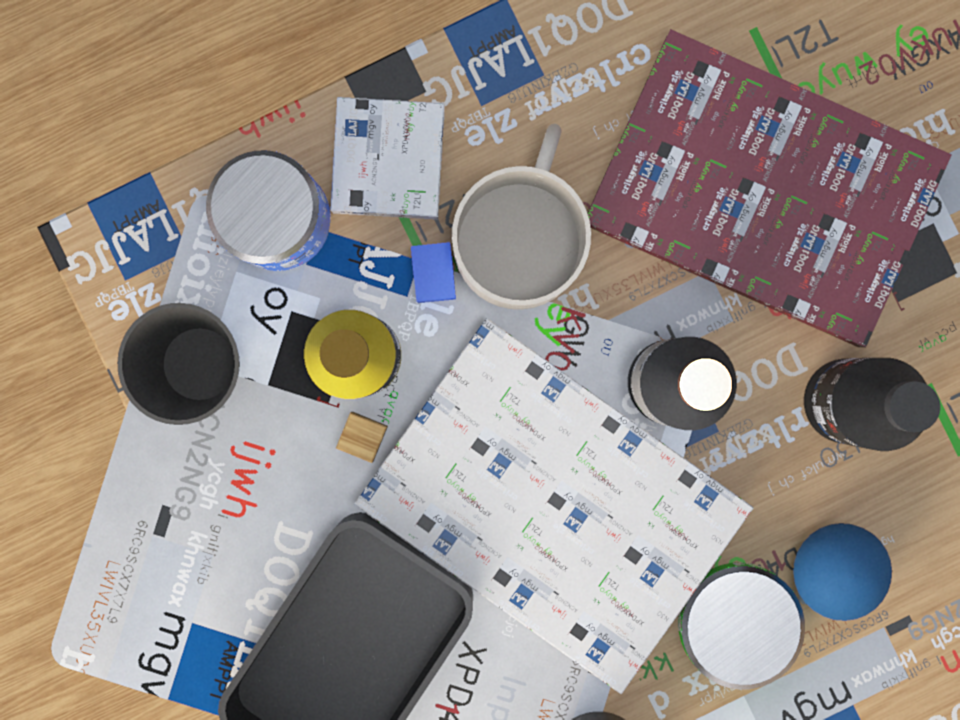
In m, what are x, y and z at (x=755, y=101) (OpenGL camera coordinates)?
(0.190, 0.178, -1.428)

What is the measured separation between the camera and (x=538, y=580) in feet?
4.586

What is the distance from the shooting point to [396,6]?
2112 millimetres

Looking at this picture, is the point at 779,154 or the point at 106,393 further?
the point at 106,393

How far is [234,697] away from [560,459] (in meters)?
0.279

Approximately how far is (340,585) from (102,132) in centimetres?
81.9

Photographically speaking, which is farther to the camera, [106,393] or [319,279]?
[106,393]

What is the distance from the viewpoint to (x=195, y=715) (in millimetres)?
2109

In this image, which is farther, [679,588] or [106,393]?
[106,393]

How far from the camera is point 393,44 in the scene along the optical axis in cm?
211.2

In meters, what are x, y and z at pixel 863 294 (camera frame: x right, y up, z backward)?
(0.264, 0.045, -1.427)

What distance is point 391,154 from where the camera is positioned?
4.684 feet

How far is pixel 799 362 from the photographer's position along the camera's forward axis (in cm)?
145.6

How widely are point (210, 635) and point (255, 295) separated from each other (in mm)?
241

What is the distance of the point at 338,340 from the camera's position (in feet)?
4.183

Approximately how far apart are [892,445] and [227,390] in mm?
436

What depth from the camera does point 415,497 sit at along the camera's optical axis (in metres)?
1.398
